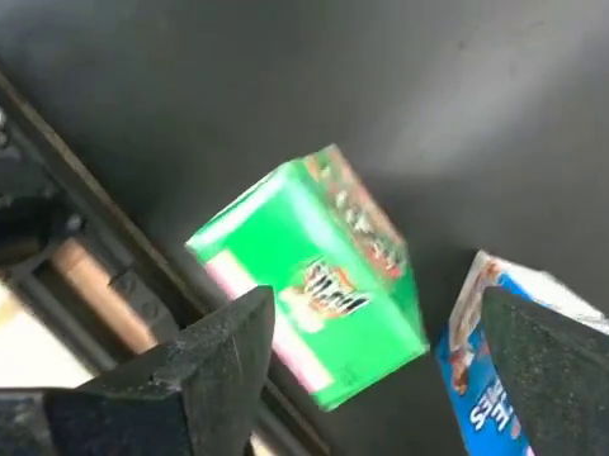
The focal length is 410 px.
Farther one, pixel (64, 153) or pixel (608, 365)? Tell me briefly. I'd go with pixel (64, 153).
How far off is pixel (440, 95) from whoever took this picture? In inches, please. Tell me briefly. It's roughly 9in from the lens.
What's the depth to pixel (430, 286)? In inches, please. Tell me briefly. Close to 10in.
Along the viewing direction, how far away is pixel (62, 375)? In inches, please. Tell me briefly. Its depth is about 11in.
Depth of pixel (330, 75) from the viewer? In inches, please. Tell me briefly. Roughly 9in from the viewpoint.
For this image, determine the depth of pixel (543, 392). In inches, please. Tell me briefly. Close to 3in.
